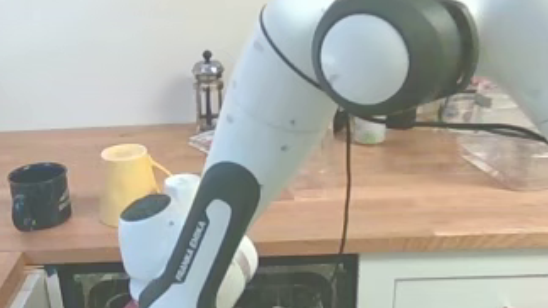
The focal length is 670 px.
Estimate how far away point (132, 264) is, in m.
0.855
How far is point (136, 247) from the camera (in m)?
0.840
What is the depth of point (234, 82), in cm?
68.8
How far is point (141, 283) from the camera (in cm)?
86.8
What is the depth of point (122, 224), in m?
0.845
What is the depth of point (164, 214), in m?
0.833
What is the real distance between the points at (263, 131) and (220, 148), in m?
0.050
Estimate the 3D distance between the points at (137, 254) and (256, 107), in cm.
27.5
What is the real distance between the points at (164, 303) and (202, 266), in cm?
7.0
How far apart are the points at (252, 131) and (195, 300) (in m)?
0.200
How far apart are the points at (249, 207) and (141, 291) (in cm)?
26.3
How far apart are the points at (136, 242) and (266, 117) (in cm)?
26.4
